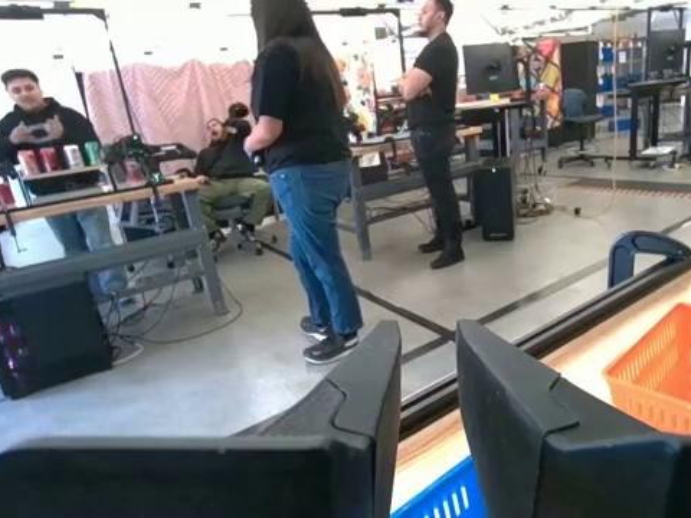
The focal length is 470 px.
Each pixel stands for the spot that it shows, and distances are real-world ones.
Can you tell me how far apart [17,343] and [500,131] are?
3390 millimetres

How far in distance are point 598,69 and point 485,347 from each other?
16.992 ft

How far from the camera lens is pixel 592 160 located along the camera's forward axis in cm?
516.3

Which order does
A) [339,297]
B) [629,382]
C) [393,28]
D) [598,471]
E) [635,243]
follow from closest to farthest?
1. [598,471]
2. [629,382]
3. [635,243]
4. [339,297]
5. [393,28]

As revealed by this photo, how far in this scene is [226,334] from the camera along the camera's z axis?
2.650 m

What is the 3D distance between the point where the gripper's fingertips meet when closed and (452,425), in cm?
29.9

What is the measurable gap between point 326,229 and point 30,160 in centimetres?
159.8

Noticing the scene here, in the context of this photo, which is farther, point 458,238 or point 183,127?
point 183,127

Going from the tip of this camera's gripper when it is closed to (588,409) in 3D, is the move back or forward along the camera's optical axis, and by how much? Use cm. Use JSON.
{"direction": "back", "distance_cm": 4.7}

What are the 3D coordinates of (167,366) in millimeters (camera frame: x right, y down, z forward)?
(-877, 535, 2402)

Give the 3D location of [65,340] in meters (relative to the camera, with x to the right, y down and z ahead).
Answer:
(-1.357, 0.398, 2.392)

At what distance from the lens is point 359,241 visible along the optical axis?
346.7 centimetres

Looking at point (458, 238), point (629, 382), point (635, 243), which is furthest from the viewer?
point (458, 238)

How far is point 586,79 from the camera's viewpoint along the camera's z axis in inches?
168.16

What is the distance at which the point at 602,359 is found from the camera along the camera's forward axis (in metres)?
0.426

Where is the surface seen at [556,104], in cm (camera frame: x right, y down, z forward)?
(207.0, -151.9, 439.1)

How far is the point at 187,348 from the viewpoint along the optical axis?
255.5 cm

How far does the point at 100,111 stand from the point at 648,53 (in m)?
4.721

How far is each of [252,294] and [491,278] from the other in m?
1.557

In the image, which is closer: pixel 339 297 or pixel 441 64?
pixel 339 297

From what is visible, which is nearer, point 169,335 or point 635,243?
point 635,243

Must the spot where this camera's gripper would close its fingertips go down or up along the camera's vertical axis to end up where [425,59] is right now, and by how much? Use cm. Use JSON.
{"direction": "up", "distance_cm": 108.6}

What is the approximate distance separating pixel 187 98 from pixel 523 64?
276.7cm

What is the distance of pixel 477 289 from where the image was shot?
263.8cm

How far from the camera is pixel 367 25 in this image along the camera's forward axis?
4.171 metres

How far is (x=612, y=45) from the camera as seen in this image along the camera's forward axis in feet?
13.891

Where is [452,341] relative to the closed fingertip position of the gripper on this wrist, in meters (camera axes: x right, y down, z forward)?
(0.484, 0.368, 2.036)
